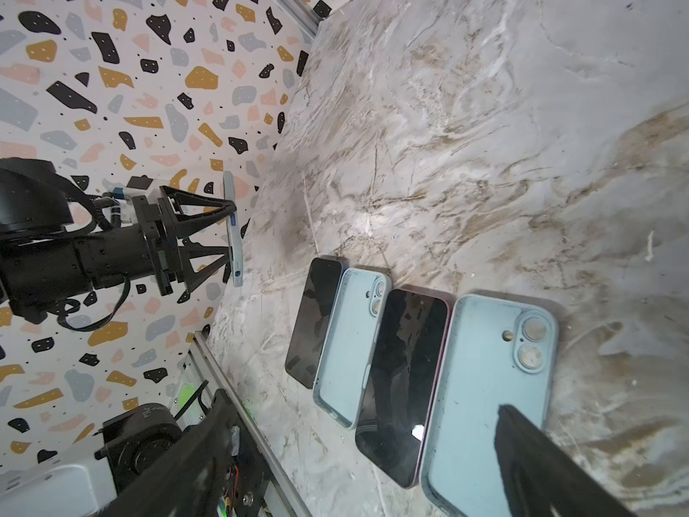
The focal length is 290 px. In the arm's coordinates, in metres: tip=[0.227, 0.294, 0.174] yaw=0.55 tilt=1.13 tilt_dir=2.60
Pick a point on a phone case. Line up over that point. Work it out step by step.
Phone case: pixel (342, 374)
Spot straight below the gripper: (522, 414)
Gap right in the picture ≈ -0.175 m
Gap up in the picture ≈ 0.037 m
Picture right, in the arm's axes = (cos(yaw), sin(yaw)) = (cos(0.55), sin(0.55)) = (0.853, 0.523)
Picture up, in the arm's axes = (-sin(yaw), cos(yaw)) = (-0.523, 0.853)
Move = gap right × picture right + gap up × picture up = -0.175 × (0.853, 0.523) + 0.037 × (-0.523, 0.853) = (-0.169, -0.060) m
New position = tip + move = (0.227, 0.294) + (-0.169, -0.060) = (0.058, 0.234) m
Distance to move = √((-0.169)² + (-0.060)²) = 0.179 m
Lined up to begin with (within 0.02 m)? 0.179 ≥ 0.02, so no
